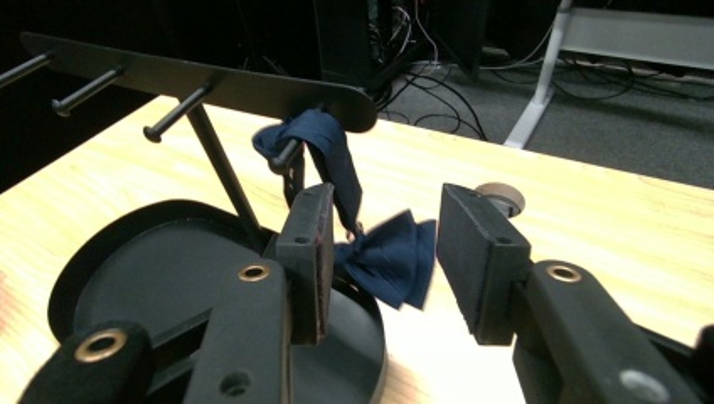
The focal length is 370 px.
Prompt: Please tell me the depth of the surface at (347, 120) as seen from the camera.
Response: 16.4 cm

Prompt: At which pixel can you see the crossbar, and how far away, in centimeters? It may not be in the frame, in which case answer "absent".
Response: (211, 79), 18.3 cm

Prompt: What's the depth of the surface at (265, 270) in this frame?
Response: 7.0 cm

